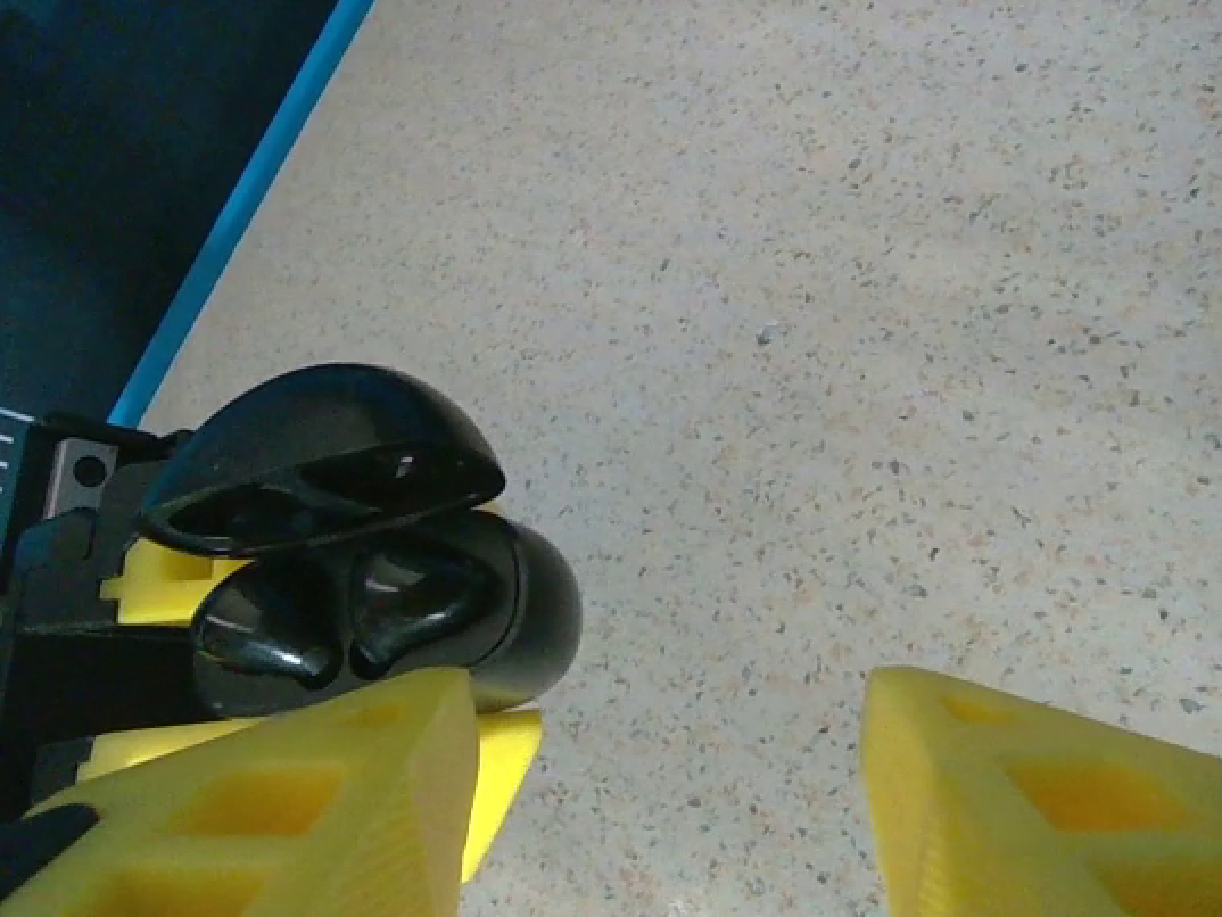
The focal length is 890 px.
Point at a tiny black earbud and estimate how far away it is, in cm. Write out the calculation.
Position in the image: (265, 622)
Edges: (259, 673), (283, 559)
Size in the image = √((283 - 259)² + (673 - 559)²) = 116 px
Actual size ≈ 1.3 cm
Distance from the camera = focal length × actual size / size in the image = 890 × 1.3 / 116 = 10.0 cm
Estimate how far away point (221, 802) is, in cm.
7.0
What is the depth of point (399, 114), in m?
0.553
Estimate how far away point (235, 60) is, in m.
0.673
